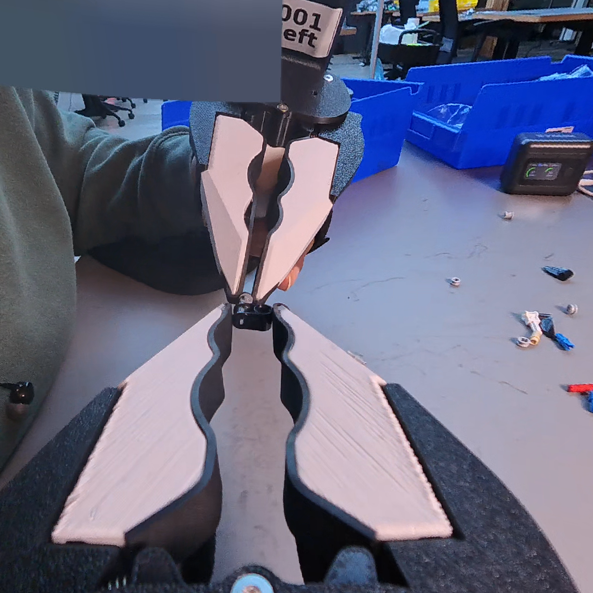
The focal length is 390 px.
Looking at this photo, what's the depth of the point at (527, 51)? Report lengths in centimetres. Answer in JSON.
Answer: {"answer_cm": 415.3}
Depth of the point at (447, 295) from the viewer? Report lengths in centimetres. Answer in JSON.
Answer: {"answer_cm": 34.1}
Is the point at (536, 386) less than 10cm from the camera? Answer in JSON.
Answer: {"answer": false}
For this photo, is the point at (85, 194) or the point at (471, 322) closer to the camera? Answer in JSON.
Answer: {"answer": "point at (471, 322)"}
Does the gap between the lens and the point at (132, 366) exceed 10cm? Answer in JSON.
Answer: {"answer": true}
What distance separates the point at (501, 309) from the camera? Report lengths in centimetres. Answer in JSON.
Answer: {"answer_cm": 32.3}
